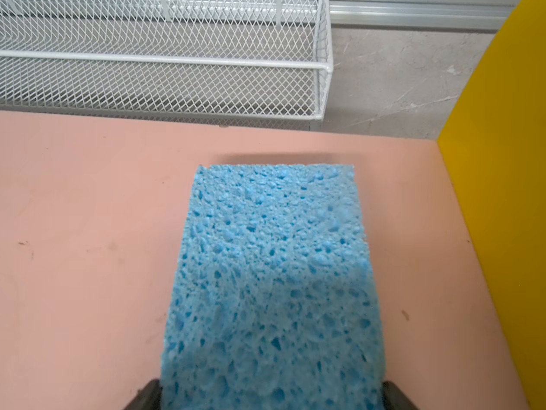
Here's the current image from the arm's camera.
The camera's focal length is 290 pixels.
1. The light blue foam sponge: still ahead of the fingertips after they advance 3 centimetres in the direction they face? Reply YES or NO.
YES.
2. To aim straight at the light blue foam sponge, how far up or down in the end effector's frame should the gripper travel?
4.0 centimetres up.
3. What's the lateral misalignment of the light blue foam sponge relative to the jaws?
0.8 centimetres right.
